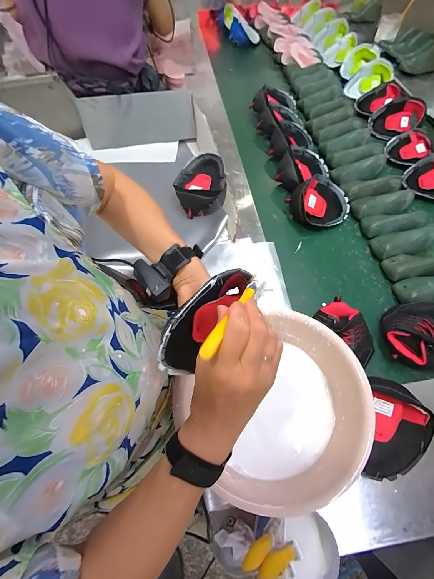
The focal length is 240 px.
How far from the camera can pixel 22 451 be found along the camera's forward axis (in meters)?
0.163

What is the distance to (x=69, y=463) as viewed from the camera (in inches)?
7.55

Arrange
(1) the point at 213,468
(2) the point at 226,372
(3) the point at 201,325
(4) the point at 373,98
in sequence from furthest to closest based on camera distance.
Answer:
(4) the point at 373,98
(3) the point at 201,325
(1) the point at 213,468
(2) the point at 226,372

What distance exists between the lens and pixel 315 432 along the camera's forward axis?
0.393 meters

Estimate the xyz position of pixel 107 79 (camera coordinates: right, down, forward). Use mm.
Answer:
(-338, -630, 887)

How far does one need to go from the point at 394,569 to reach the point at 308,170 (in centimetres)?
108.4

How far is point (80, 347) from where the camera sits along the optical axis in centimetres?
23.1

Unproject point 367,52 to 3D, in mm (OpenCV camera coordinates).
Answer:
(696, -1048, 1260)

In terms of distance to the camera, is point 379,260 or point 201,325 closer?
point 201,325

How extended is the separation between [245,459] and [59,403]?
328mm

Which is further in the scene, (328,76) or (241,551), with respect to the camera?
(328,76)

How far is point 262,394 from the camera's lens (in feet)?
0.741

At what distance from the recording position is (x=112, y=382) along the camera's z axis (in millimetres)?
248

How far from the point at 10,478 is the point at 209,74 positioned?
5.311 feet

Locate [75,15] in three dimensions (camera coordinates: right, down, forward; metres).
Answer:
(-0.401, -0.759, 0.847)

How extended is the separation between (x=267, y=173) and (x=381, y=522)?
98.3cm

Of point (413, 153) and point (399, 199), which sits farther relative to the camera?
point (413, 153)

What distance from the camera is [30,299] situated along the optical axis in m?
0.206

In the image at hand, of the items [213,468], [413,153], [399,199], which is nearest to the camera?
[213,468]

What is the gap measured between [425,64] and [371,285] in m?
1.265

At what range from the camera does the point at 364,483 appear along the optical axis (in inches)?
15.08

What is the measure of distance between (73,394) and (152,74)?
1.235 m

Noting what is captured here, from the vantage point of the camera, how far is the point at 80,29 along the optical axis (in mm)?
860
